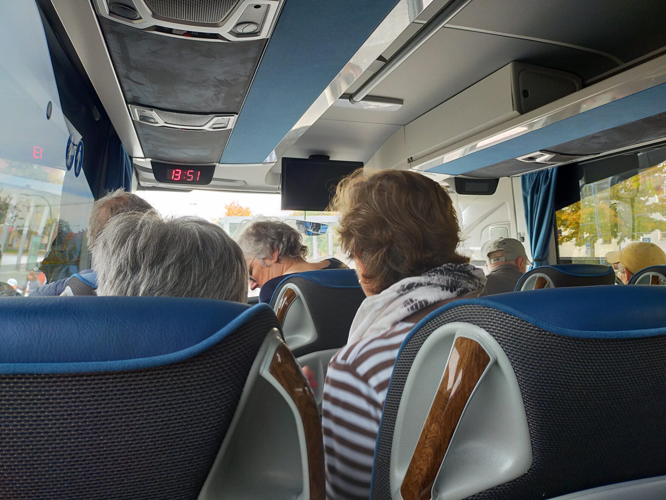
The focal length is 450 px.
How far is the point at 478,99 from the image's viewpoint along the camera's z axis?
11.8ft

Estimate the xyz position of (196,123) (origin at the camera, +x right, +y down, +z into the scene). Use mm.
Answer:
(-978, -905, 3209)

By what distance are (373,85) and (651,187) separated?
3.10 m

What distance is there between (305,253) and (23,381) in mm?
2596

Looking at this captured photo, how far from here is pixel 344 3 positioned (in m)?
1.78

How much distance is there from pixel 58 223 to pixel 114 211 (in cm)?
117

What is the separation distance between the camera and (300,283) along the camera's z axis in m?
1.83

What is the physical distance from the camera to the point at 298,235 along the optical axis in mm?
3006

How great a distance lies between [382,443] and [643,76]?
9.10 ft

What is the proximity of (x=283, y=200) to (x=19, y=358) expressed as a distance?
4685mm

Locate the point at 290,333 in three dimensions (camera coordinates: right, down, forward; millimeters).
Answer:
(-185, 360, 1929)

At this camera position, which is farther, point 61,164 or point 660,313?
point 61,164

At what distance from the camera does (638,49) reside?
311 cm

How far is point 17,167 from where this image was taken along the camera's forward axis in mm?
2277

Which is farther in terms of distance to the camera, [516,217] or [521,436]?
[516,217]

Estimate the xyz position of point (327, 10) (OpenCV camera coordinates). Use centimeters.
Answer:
(-2, -98, 183)

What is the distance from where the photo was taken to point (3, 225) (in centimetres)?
218

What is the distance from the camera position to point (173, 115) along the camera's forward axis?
307 cm

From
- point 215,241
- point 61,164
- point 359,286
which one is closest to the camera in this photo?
point 215,241

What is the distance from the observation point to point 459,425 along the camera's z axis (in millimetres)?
690

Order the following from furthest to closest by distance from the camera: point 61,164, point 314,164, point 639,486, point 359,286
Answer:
point 314,164 → point 61,164 → point 359,286 → point 639,486

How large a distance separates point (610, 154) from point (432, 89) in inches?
92.4

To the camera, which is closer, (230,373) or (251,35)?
(230,373)
